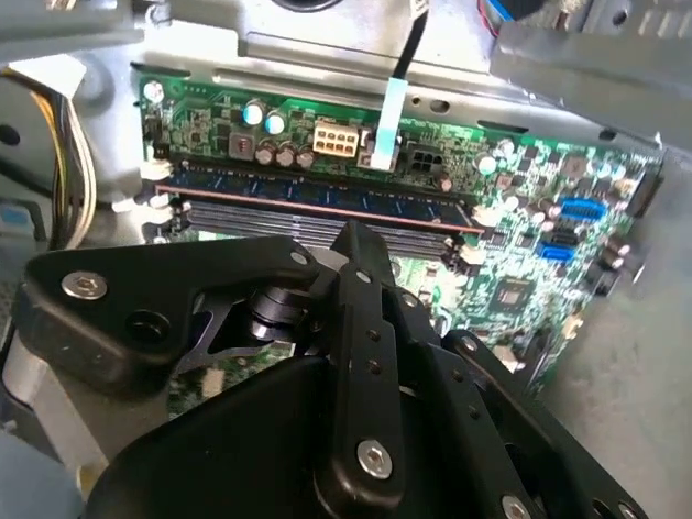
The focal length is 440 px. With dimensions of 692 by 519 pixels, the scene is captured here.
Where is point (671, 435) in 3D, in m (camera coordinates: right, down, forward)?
(0.144, 0.078, 0.191)

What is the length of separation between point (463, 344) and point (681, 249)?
0.151 meters

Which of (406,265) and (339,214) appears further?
(406,265)

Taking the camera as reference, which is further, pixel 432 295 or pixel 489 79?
pixel 432 295

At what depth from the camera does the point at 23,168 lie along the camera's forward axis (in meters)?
0.207

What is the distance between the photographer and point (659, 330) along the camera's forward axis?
0.665 feet

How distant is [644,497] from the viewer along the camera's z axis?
201 mm

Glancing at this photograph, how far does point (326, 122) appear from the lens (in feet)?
0.629

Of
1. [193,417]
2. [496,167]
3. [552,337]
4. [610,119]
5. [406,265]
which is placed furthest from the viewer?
[552,337]

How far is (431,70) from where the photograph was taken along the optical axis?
197mm

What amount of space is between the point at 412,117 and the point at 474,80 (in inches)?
1.31

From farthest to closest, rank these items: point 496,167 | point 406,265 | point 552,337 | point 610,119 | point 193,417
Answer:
point 552,337 > point 406,265 > point 496,167 > point 610,119 > point 193,417

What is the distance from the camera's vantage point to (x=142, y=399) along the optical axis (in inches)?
2.68

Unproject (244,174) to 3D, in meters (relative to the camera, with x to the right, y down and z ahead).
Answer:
(-0.044, -0.037, 0.188)

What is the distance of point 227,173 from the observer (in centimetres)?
18.7

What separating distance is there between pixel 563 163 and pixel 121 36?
194 mm

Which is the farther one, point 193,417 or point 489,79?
point 489,79

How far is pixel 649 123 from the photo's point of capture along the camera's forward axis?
9.9cm

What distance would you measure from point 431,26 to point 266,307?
0.496 feet

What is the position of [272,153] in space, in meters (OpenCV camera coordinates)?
(-0.032, -0.046, 0.188)

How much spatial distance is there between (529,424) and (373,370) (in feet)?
0.128

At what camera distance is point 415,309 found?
0.120m

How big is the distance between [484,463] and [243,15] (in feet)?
0.621
